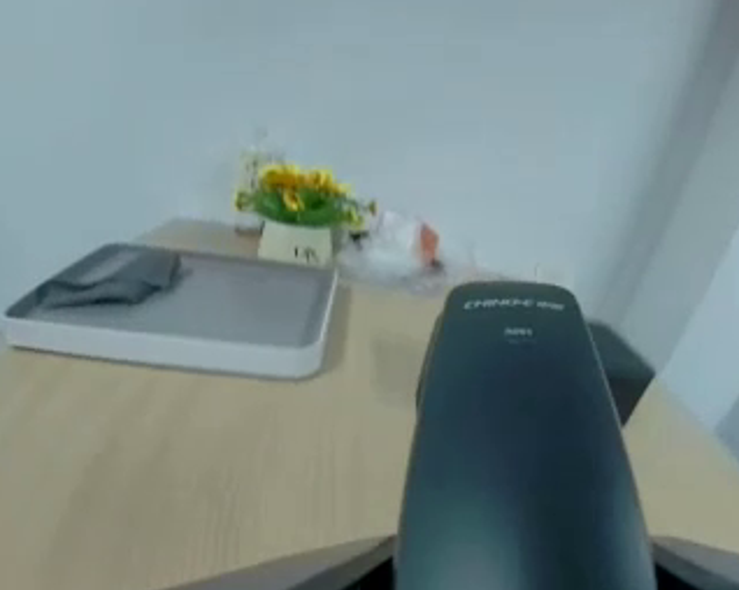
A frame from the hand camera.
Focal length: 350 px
> So how far away from us is the handset at (x=519, y=456) in this picture? Tell me briefly.
That's 82 mm.
> Does pixel (x=482, y=493) lie beyond 100 mm of the camera? Write 1 for yes and 0 for no.
0
> Under 600 mm from the camera, pixel (x=568, y=161)? Write 1 for yes and 0 for no.
0
